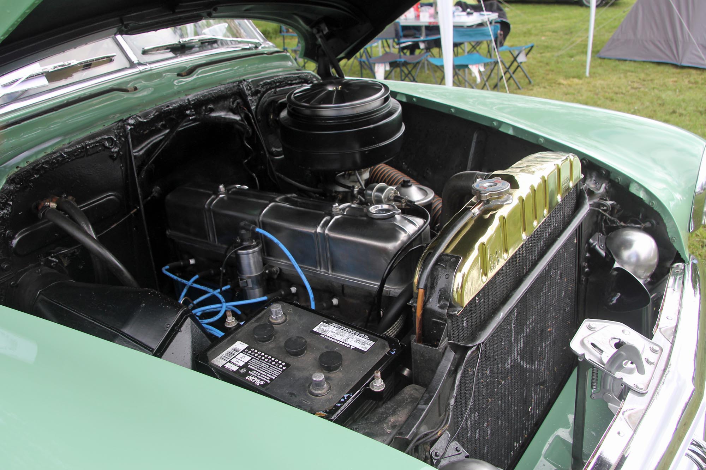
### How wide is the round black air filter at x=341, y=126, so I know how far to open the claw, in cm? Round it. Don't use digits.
Twenty-three centimetres

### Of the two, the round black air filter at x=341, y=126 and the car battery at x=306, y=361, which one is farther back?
The round black air filter

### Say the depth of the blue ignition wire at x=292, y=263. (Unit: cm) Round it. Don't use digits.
One hundred forty-five centimetres

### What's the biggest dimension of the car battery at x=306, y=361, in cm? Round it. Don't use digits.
Twenty-eight centimetres

